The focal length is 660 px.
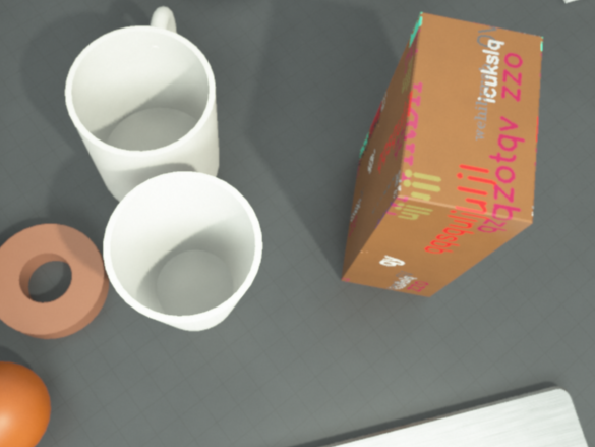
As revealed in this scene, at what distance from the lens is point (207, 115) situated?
1.202 feet

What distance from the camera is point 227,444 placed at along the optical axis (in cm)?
40.7

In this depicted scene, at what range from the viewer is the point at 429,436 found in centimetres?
40.8

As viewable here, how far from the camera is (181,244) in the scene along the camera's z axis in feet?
1.399

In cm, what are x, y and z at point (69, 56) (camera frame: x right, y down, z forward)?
(-16.6, -12.2, 47.9)

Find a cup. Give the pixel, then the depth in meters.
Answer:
[183,248], 0.433 meters

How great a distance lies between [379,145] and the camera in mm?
378

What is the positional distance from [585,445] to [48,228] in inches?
14.38

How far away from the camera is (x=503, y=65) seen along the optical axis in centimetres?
31.5

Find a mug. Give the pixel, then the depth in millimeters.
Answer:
(144,105), 461 millimeters

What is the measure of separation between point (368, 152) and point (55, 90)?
22.9 cm

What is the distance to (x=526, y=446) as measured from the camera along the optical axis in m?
0.411

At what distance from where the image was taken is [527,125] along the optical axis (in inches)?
12.03

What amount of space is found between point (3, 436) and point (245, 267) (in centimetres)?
15.6

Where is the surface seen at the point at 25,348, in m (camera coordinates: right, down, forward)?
(-0.170, 0.078, 0.414)

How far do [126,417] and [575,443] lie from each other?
0.919 feet
